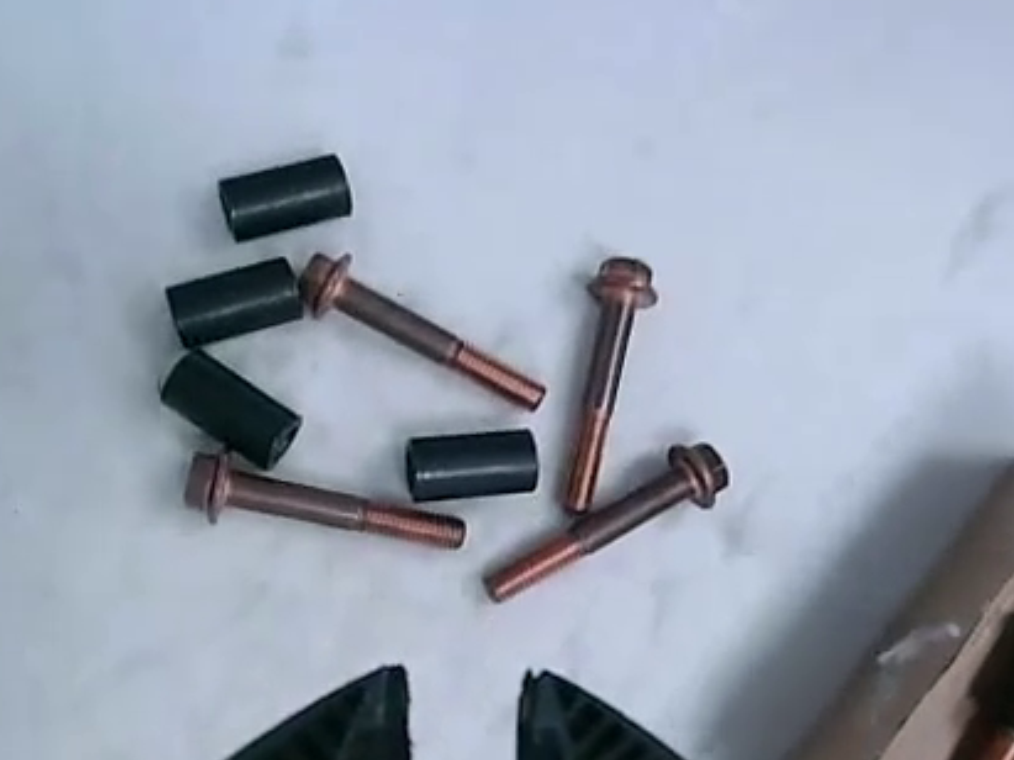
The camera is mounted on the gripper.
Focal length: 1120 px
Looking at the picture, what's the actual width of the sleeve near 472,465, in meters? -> 0.017m
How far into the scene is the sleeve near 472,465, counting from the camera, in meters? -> 0.300m
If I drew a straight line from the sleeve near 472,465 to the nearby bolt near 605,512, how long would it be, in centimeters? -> 4.0cm
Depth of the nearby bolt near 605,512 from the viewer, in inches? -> 12.2in
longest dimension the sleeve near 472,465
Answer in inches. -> 1.4in
